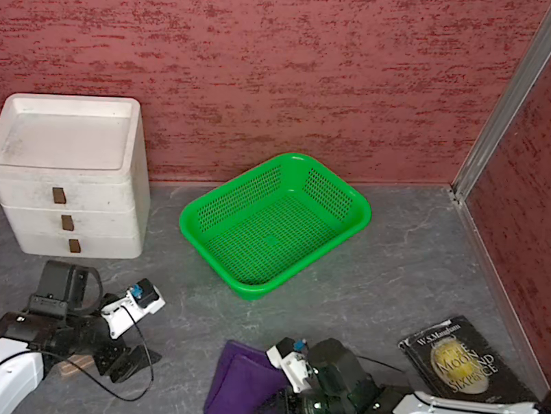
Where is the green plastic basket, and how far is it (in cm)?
(253, 229), 114.1 cm
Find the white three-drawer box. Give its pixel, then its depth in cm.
(70, 174), 90.3 cm
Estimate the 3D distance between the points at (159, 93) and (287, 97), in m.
0.28
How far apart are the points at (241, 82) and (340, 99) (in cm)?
22.3
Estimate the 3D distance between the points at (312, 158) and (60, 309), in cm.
72.7
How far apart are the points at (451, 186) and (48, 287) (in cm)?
105.5
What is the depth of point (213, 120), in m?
1.12
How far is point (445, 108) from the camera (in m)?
1.10
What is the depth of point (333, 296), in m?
1.04
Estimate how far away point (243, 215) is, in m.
1.16
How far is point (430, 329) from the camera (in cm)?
96.6
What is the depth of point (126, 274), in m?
1.06
